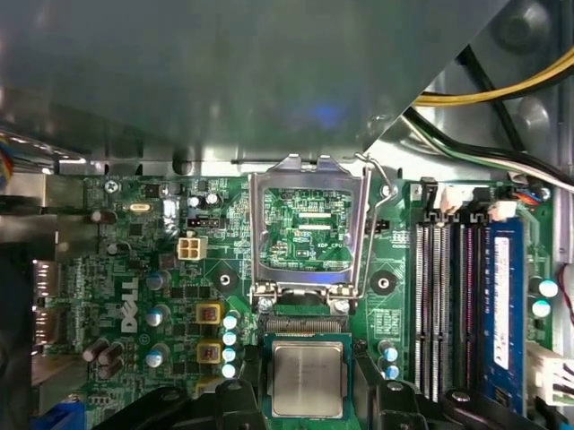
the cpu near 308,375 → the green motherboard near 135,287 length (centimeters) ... 9
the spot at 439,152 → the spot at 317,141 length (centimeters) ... 8
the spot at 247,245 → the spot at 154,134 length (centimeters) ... 7
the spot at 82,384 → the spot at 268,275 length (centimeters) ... 10
